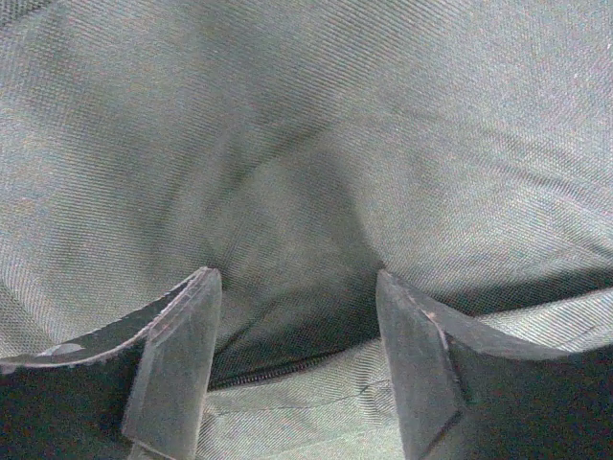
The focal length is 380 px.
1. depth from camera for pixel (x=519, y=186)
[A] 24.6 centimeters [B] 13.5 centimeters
B
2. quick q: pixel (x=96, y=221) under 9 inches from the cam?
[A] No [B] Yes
B
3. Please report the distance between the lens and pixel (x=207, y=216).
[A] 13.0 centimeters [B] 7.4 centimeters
A
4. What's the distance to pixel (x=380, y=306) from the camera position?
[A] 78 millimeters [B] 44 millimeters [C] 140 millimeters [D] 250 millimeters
C
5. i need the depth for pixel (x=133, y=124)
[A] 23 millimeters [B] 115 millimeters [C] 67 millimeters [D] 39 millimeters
B
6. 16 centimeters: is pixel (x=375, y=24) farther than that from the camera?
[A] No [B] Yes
A
